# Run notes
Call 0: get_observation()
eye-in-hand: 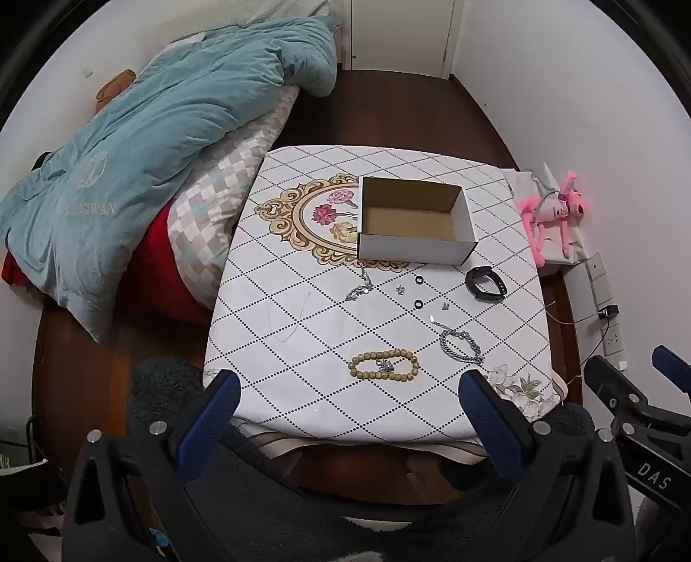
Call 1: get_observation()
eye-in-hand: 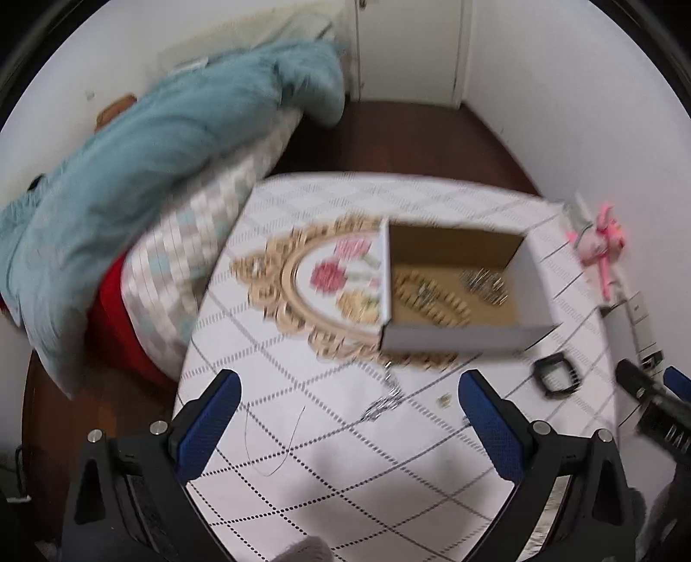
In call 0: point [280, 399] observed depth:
34.1 centimeters
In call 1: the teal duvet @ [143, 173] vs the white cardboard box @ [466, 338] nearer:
the white cardboard box
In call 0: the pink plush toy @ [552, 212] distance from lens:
71.8 centimeters
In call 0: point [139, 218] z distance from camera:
36.3 centimeters
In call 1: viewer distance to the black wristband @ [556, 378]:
23.4 centimeters
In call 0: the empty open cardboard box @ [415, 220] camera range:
45.5 centimeters
